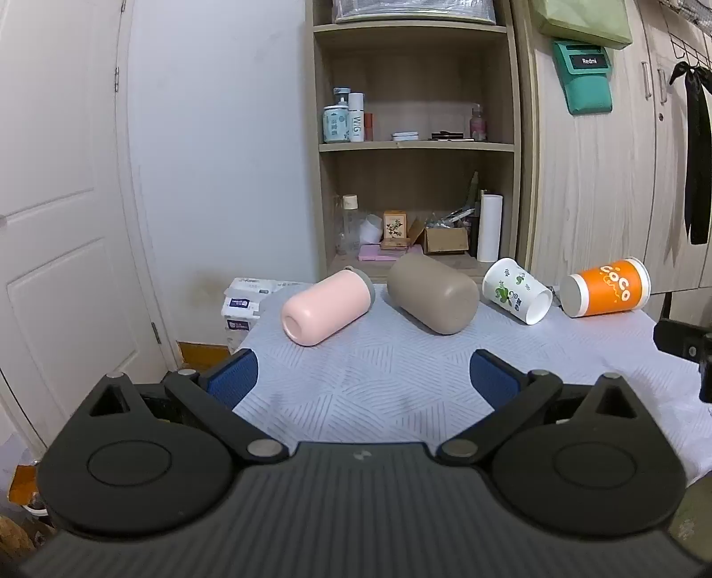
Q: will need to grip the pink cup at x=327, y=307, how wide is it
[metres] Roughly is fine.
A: That'd be about 0.06 m.
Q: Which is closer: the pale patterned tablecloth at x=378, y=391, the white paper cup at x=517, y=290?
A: The pale patterned tablecloth is nearer.
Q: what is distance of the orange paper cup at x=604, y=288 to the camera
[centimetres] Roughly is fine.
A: It's roughly 37 cm from the lens.
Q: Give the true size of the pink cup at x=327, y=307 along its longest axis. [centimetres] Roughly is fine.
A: Roughly 12 cm at its longest.
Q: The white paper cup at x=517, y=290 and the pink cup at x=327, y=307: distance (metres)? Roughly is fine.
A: 0.24 m
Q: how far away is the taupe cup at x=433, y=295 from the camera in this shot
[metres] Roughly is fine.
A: 0.37 m or so.
